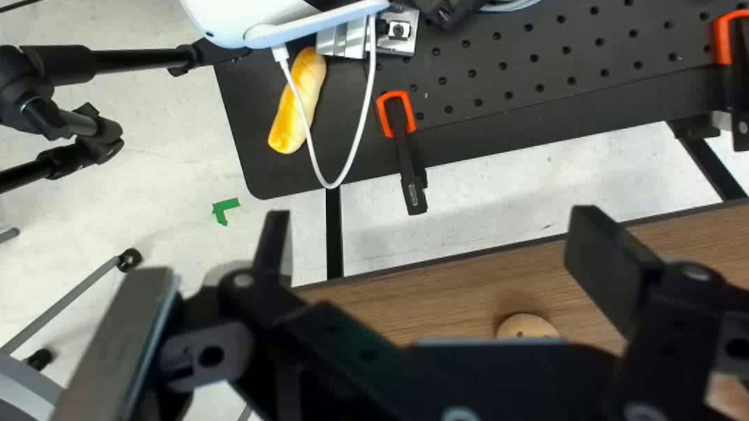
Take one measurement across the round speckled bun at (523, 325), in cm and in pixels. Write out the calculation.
Actual size: about 5.1 cm
Endpoints: (497, 326), (552, 325)
Apparent size = sqrt((552 - 497)^2 + (326 - 325)^2) = 55 px
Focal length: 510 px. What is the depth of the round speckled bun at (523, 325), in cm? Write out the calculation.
Distance = focal length * actual size / apparent size = 510 * 5.1 / 55 = 47.3 cm
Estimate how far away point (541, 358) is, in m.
0.092
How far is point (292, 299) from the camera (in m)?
0.105
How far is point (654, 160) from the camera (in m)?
1.186
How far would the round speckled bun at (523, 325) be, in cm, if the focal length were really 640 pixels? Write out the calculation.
Distance = focal length * actual size / apparent size = 640 * 5.1 / 55 = 59.3 cm
